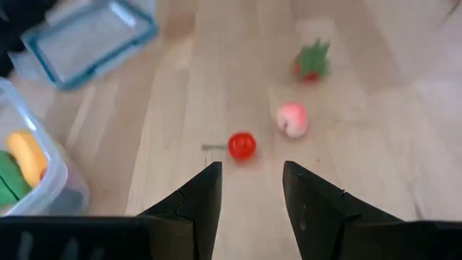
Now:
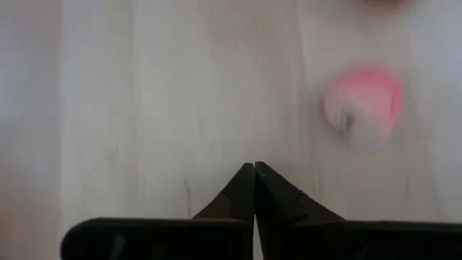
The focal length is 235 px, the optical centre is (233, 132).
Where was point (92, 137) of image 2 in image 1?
[157, 136]
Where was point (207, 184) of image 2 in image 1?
[216, 158]
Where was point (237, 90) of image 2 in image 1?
[236, 116]
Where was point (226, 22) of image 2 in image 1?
[233, 88]
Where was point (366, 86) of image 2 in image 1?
[289, 107]
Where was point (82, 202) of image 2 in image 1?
[146, 167]
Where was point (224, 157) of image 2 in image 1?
[226, 146]
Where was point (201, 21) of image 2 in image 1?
[221, 87]
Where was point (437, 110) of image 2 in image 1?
[331, 126]
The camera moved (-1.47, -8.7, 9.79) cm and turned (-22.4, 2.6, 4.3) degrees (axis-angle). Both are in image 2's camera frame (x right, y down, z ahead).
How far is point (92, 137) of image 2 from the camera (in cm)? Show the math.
In image 1: (157, 136)
Lens distortion: small
Without the rotation = (157, 136) rotated by (22.4, -2.6, -4.3) degrees = (136, 46)
Shift in y = 46 − 137 = -91 px
Pixels from centre = 46 − 132 = -86 px
Depth = (focal length × move down − pixels from centre × move ahead) ÷ shift = (235 × (-8.7) − (-86) × 9.79) ÷ (-91) = (-2044.5 − (-841.94)) ÷ (-91) = -1202.56 ÷ (-91) = 13.2 cm
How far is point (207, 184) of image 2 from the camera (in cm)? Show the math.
In image 1: (216, 158)
Lens distortion: small
Without the rotation = (216, 158) rotated by (22.4, -2.6, -4.3) degrees = (203, 66)
Shift in y = 66 − 184 = -118 px
Pixels from centre = 66 − 132 = -66 px
Depth = (focal length × move down − pixels from centre × move ahead) ÷ shift = (235 × (-8.7) − (-66) × 9.79) ÷ (-118) = (-2044.5 − (-646.14)) ÷ (-118) = -1398.36 ÷ (-118) = 11.9 cm
